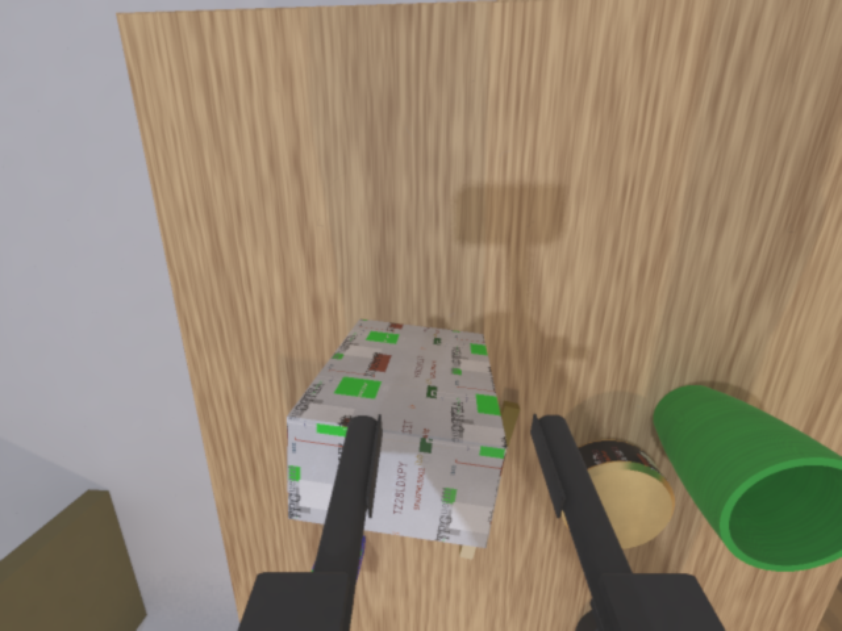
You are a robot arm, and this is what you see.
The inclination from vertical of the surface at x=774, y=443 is 2 deg.
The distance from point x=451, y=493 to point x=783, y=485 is 23.6 centimeters.
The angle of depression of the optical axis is 72 deg.
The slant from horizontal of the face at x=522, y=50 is 0 deg.
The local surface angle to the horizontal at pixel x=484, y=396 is 90 deg.
